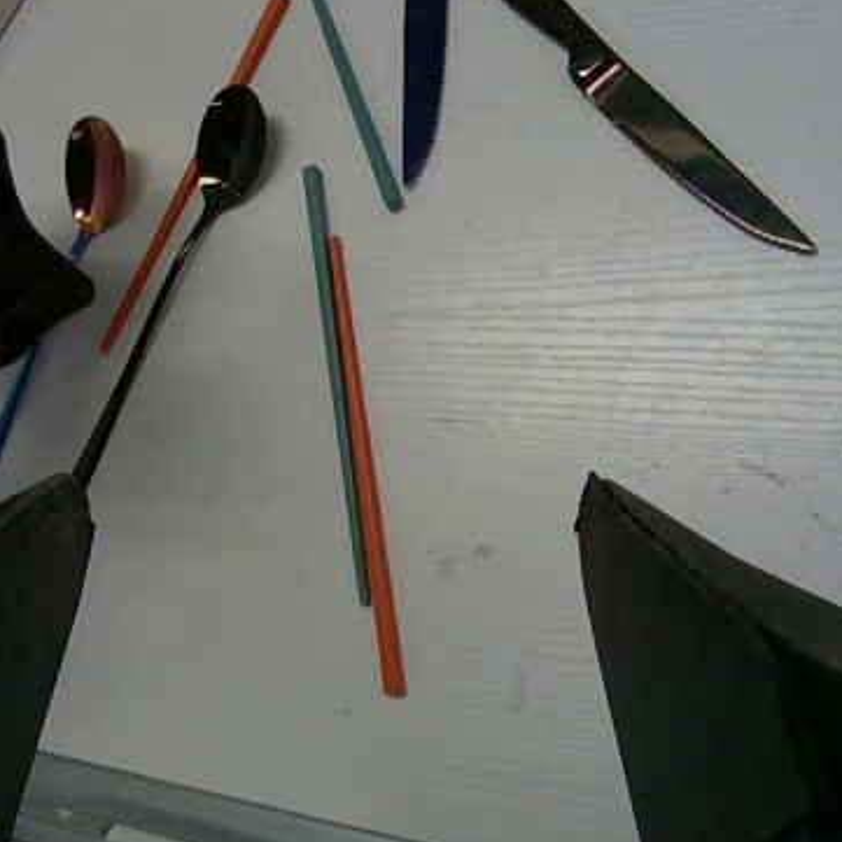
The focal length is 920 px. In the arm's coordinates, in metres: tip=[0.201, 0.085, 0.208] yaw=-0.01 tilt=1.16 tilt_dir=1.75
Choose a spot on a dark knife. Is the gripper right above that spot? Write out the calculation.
Dark knife: at (647, 120)
Spot straight below the gripper: (576, 562)
Error right in the image ~ 0.036 m
Error up in the image ~ 0.161 m
Image right, in the arm's axes = (cos(yaw), sin(yaw)) = (cos(-0.01), sin(-0.01)) = (1.000, -0.010)
Image up, in the arm's axes = (-sin(yaw), cos(yaw)) = (0.010, 1.000)
Move = error right * image right + error up * image up = 0.036 * (1.000, -0.010) + 0.161 * (0.010, 1.000) = (0.038, 0.161) m
New position = tip + move = (0.201, 0.085) + (0.038, 0.161) = (0.239, 0.246) m
Distance to move = sqrt(0.038**2 + 0.161**2) = 0.165 m
Lined up (within 0.02 m)? 0.165 >= 0.02, so no
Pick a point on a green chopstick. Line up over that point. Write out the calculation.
Green chopstick: at (388, 185)
Spot straight below the gripper: (576, 562)
Error right in the image ~ -0.069 m
Error up in the image ~ 0.155 m
Image right, in the arm's axes = (cos(yaw), sin(yaw)) = (cos(-0.01), sin(-0.01)) = (1.000, -0.010)
Image up, in the arm's axes = (-sin(yaw), cos(yaw)) = (0.010, 1.000)
Move = error right * image right + error up * image up = -0.069 * (1.000, -0.010) + 0.155 * (0.010, 1.000) = (-0.067, 0.156) m
New position = tip + move = (0.201, 0.085) + (-0.067, 0.156) = (0.134, 0.241) m
Distance to move = sqrt((-0.067)**2 + 0.156**2) = 0.170 m
Lined up to begin with (within 0.02 m)? 0.170 >= 0.02, so no
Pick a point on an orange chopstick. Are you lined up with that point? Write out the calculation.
Orange chopstick: at (281, 3)
Spot straight below the gripper: (576, 562)
Error right in the image ~ -0.122 m
Error up in the image ~ 0.256 m
Image right, in the arm's axes = (cos(yaw), sin(yaw)) = (cos(-0.01), sin(-0.01)) = (1.000, -0.010)
Image up, in the arm's axes = (-sin(yaw), cos(yaw)) = (0.010, 1.000)
Move = error right * image right + error up * image up = -0.122 * (1.000, -0.010) + 0.256 * (0.010, 1.000) = (-0.119, 0.257) m
New position = tip + move = (0.201, 0.085) + (-0.119, 0.257) = (0.082, 0.342) m
Distance to move = sqrt((-0.119)**2 + 0.257**2) = 0.283 m
Lined up (within 0.02 m)? 0.283 >= 0.02, so no
